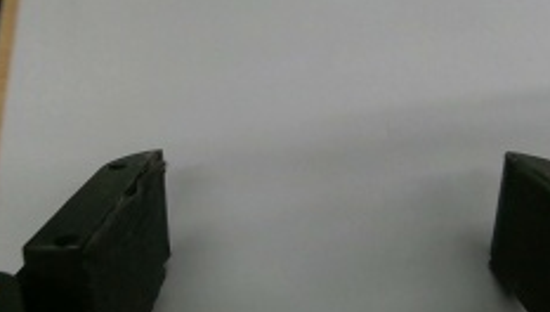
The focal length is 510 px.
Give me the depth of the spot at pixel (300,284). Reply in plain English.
It's 109 millimetres away.
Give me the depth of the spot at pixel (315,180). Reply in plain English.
It's 119 millimetres away.
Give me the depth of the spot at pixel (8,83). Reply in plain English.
It's 141 millimetres away.
